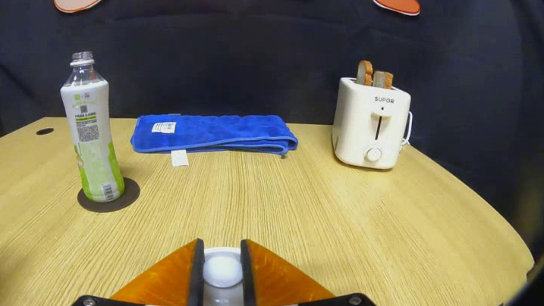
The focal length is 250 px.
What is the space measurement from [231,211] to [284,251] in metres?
0.09

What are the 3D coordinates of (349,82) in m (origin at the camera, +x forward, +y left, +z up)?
(0.458, -0.163, 0.157)

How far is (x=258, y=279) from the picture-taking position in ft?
0.34

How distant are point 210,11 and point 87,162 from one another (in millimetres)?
477

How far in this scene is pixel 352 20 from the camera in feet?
1.71

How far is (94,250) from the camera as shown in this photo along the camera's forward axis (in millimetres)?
177

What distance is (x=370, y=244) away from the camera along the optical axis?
25.0 centimetres

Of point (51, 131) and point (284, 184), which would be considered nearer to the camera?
point (284, 184)

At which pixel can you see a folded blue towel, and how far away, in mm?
(213, 133), 484 mm

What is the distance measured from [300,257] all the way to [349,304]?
6.33 inches

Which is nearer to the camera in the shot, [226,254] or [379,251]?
[226,254]

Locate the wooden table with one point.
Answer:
(338, 215)

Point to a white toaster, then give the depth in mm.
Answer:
[369, 123], 409 mm

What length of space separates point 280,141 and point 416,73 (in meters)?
0.52

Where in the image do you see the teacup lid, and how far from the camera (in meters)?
[222, 268], 0.121 meters

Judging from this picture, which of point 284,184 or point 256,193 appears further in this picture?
point 284,184

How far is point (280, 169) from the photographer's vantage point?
0.42 m

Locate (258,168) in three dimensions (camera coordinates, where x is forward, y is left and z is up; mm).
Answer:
(414, 23, -30)

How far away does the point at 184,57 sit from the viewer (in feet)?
1.72

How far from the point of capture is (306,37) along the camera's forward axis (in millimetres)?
536

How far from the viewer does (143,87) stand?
1.785 feet
